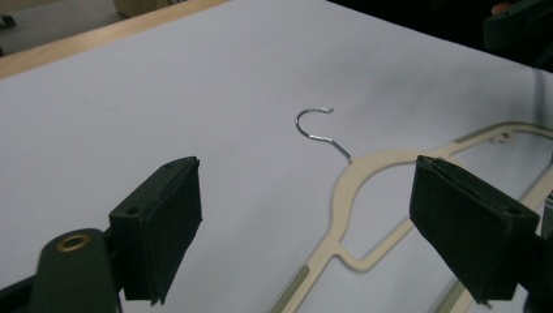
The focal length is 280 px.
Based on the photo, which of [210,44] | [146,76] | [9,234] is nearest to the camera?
[9,234]

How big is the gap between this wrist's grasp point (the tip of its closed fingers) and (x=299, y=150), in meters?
0.151

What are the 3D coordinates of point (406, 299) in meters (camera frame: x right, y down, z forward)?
(0.083, 0.092, 0.181)

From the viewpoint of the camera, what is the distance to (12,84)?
301 mm

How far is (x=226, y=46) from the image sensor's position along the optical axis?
38.6 cm

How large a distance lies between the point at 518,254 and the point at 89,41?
1.684 ft

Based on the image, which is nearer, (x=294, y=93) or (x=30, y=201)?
(x=30, y=201)

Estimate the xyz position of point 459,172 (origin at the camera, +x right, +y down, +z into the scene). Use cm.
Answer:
(5.3, 0.5, 8.1)

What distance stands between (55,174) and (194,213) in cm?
20.7

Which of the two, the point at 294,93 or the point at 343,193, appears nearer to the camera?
the point at 343,193

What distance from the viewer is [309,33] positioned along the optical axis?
0.429m

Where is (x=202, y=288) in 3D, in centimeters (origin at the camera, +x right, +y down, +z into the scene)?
(-4.7, 8.3, 17.7)

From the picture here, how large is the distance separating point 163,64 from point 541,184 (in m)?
0.413

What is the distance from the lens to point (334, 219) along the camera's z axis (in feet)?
0.705

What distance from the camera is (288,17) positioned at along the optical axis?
462 millimetres

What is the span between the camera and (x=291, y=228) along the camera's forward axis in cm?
21.0

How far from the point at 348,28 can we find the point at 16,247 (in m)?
0.474

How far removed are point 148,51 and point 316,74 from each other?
21.9 cm

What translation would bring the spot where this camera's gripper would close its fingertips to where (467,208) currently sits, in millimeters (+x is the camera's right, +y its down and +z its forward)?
(39, 6, -42)

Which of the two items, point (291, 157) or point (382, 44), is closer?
point (291, 157)

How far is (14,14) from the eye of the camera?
5.468 ft

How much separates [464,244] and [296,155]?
190 mm

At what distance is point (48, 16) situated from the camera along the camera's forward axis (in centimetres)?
169.1

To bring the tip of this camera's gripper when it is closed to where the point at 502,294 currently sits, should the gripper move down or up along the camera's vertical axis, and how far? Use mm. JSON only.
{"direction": "down", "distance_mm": 25}

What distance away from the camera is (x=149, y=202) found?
6.9 centimetres

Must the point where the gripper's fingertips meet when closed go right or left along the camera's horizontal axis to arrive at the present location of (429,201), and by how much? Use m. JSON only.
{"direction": "right", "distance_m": 0.037}

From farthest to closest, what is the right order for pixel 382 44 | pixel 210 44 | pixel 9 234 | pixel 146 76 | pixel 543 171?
1. pixel 382 44
2. pixel 210 44
3. pixel 146 76
4. pixel 543 171
5. pixel 9 234
